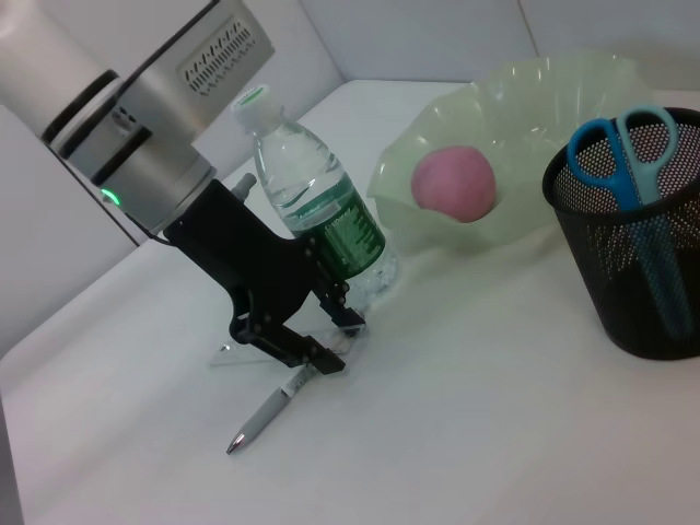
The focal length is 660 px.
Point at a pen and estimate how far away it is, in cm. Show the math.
Pixel: (280, 398)
Edge pixels: (228, 453), (311, 366)
Span in the image = sqrt((311 - 228)^2 + (453 - 366)^2) = 120 px
Actual span ≈ 8.2 cm
Depth = focal length * actual span / span in the image = 660 * 8.2 / 120 = 45.1 cm
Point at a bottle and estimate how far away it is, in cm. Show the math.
Pixel: (312, 194)
Edge pixels: (280, 217), (346, 173)
Span in the image = sqrt((346 - 280)^2 + (217 - 173)^2) = 79 px
Actual span ≈ 5.7 cm
Depth = focal length * actual span / span in the image = 660 * 5.7 / 79 = 47.6 cm
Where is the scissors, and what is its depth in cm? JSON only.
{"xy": [636, 190], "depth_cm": 33.9}
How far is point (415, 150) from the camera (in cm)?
57.9
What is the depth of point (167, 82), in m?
0.325
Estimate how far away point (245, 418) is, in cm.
48.6
